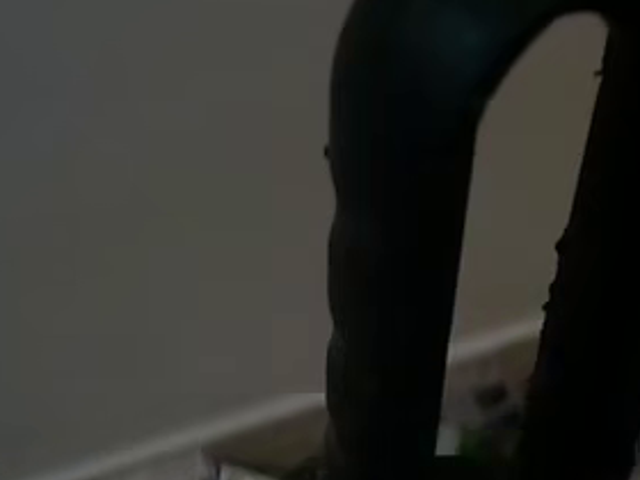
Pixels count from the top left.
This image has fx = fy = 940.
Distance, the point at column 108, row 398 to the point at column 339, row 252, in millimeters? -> They're about 758 mm apart.
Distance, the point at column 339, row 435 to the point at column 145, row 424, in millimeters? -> They're about 779 mm apart.
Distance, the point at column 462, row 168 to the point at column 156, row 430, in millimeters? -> They're about 788 mm apart.
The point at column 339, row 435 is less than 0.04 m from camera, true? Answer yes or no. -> No
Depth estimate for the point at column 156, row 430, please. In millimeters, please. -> Its depth is about 824 mm.
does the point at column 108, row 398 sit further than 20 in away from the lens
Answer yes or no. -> Yes
